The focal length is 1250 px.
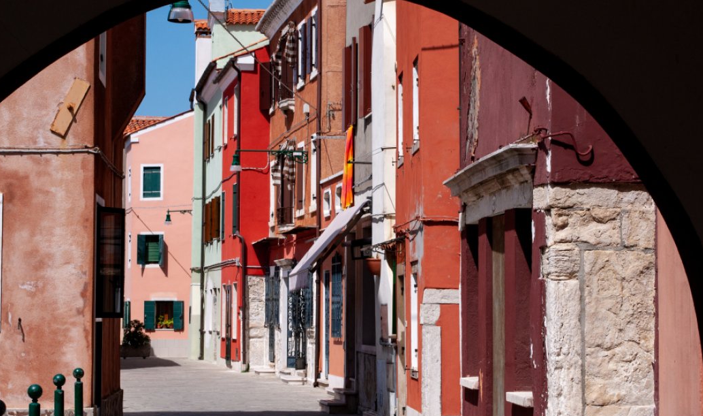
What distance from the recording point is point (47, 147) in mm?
14627

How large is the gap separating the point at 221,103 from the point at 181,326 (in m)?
12.2

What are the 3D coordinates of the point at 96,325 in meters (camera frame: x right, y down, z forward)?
(-3.07, 1.42, 14.98)

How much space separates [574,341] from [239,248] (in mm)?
30056

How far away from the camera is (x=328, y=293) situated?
28635 mm

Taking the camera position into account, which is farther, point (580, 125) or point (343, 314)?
point (343, 314)

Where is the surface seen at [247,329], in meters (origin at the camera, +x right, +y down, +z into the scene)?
(-3.13, 3.66, 37.64)

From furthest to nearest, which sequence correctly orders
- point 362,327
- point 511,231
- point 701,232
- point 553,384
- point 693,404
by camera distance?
point 362,327, point 511,231, point 553,384, point 693,404, point 701,232

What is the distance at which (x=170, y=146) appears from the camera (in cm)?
5291

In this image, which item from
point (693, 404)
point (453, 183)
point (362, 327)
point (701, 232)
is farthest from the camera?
point (362, 327)

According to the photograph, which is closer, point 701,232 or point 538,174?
point 701,232

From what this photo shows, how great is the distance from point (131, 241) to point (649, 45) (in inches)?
1970

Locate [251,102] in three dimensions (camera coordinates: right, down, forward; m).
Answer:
(-3.08, -3.23, 38.24)

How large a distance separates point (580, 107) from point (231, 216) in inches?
1250

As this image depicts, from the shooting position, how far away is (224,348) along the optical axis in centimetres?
4210

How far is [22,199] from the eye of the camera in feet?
47.7

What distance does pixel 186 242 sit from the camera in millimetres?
53217

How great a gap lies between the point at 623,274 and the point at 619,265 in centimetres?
7

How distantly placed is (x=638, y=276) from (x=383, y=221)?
33.1 feet

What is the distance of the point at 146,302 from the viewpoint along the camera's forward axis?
52.0 meters

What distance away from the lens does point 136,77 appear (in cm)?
1827

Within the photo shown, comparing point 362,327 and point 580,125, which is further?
point 362,327

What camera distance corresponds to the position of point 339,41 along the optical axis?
28522mm
